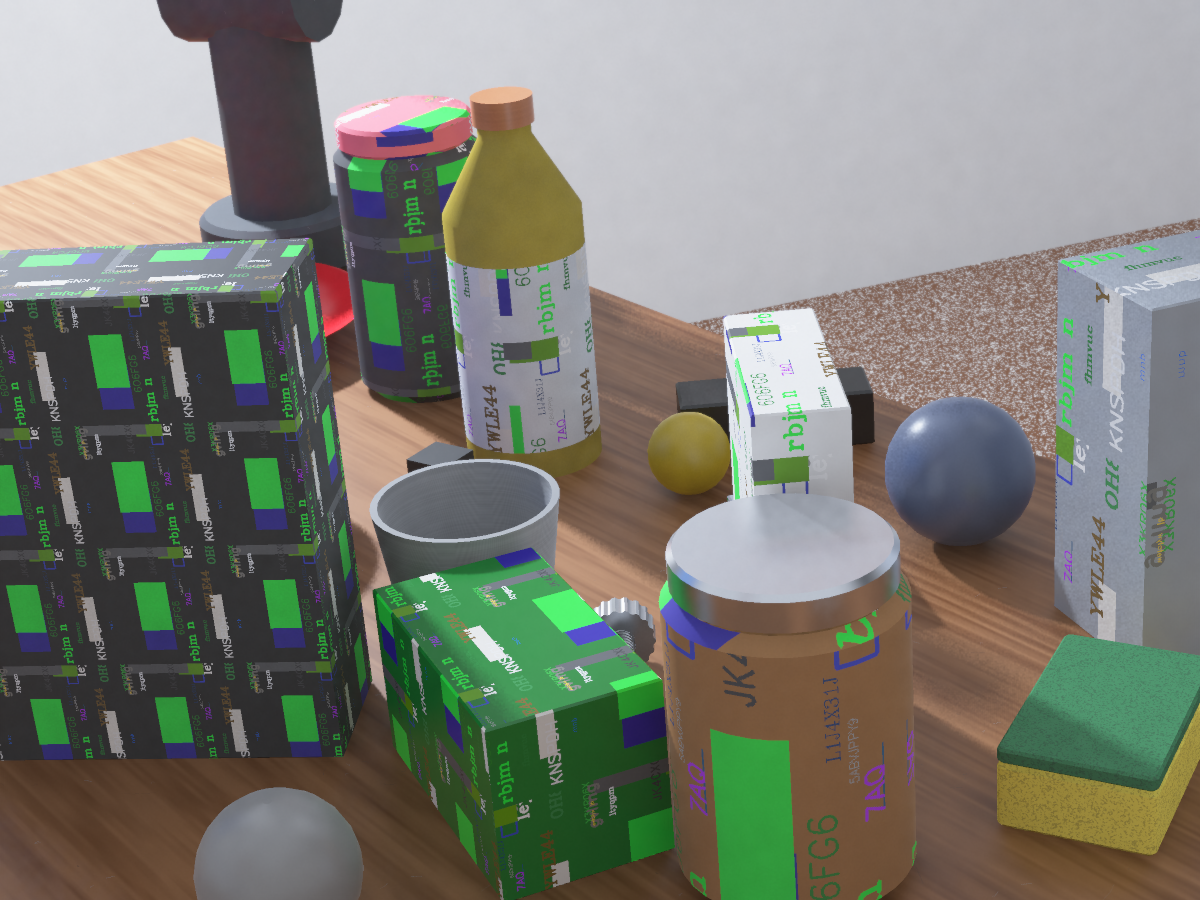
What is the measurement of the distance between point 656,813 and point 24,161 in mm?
2703

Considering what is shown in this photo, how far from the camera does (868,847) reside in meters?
0.734

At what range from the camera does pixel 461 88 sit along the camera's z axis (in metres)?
3.470

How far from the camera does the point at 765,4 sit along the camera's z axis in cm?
359.8

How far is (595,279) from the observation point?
3674mm

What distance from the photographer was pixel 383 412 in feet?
3.870

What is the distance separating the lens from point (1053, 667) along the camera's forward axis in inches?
32.34

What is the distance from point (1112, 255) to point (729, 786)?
0.284m

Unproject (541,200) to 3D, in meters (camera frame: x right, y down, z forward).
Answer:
(-0.028, -0.118, 1.038)

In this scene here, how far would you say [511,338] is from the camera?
1055 millimetres

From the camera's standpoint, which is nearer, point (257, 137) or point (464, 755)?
point (464, 755)

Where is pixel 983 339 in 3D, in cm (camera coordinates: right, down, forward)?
(62.8, -18.1, 359.8)

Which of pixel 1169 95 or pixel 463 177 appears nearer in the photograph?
pixel 463 177

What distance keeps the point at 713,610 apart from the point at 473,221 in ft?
1.257

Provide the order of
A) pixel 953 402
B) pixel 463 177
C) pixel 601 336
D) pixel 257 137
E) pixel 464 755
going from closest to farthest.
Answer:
1. pixel 464 755
2. pixel 953 402
3. pixel 463 177
4. pixel 601 336
5. pixel 257 137

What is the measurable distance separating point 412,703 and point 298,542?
7.4 cm

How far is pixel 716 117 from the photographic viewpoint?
364.2 centimetres

